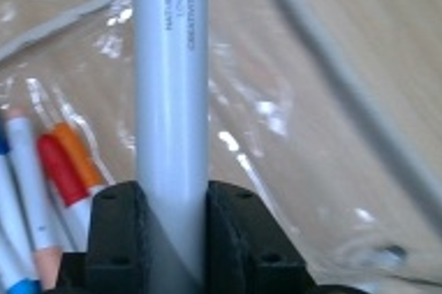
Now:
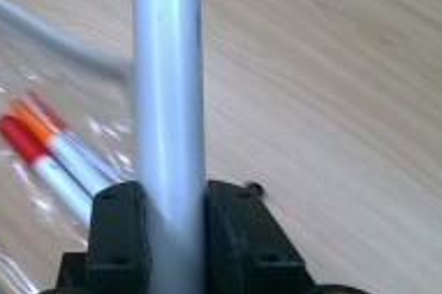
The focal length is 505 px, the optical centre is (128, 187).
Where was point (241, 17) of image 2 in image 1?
[439, 60]
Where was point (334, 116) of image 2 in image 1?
out of view
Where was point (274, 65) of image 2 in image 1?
out of view
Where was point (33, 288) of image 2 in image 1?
hidden
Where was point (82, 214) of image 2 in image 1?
hidden
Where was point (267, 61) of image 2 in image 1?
out of view
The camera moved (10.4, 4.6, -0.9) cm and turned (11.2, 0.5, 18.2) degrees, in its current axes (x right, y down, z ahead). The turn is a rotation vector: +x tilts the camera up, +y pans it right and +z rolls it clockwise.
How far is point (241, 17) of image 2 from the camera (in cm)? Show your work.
In image 1: (439, 60)
Lens distortion: small
Without the rotation = (439, 60) rotated by (-11.2, -0.5, -18.2) degrees = (382, 76)
Disparity in x = 382 − 241 = 141 px
Pixels from centre = 382 − 128 = 254 px
Depth = (focal length × move right − pixels from centre × move ahead) / disparity = (505 × 10.4 − 254 × (-0.9)) / 141 = (5252 − (-228.6)) / 141 = 5480.6 / 141 = 38.9 cm
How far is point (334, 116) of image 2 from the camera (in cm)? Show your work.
In image 1: out of view, so can't triangulate
Estimated depth ≈ 35.0 cm
